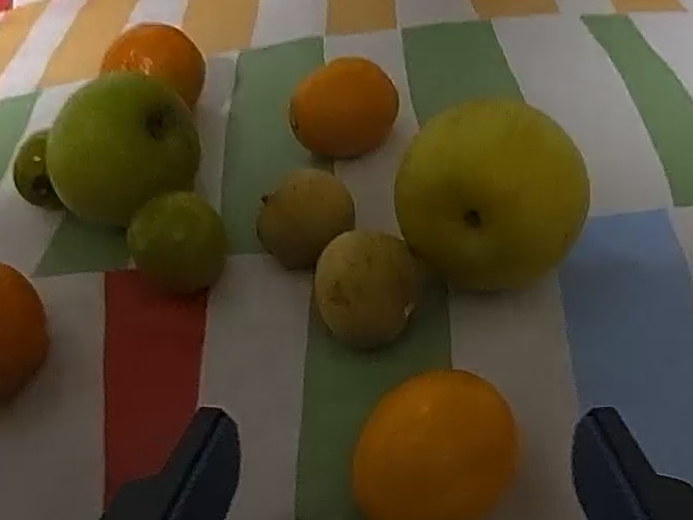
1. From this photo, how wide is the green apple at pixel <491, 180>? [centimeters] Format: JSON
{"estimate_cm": 4.7}
